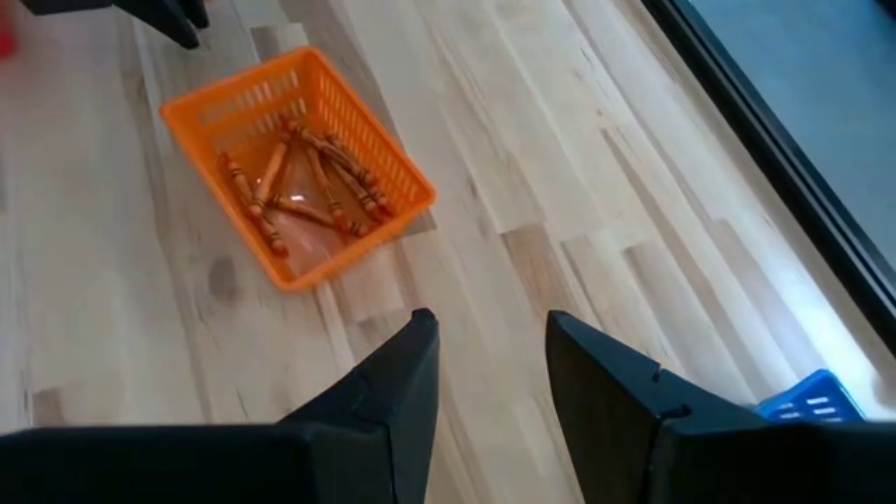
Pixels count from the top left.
gripper-frame offset to the orange basket at (x=221, y=119) = 6.9 inches left; 1.2 inches up; 9.1 inches forward
gripper-frame offset to the blue basket at (x=816, y=401) = 8.9 inches right; 5.5 inches down; 5.8 inches forward
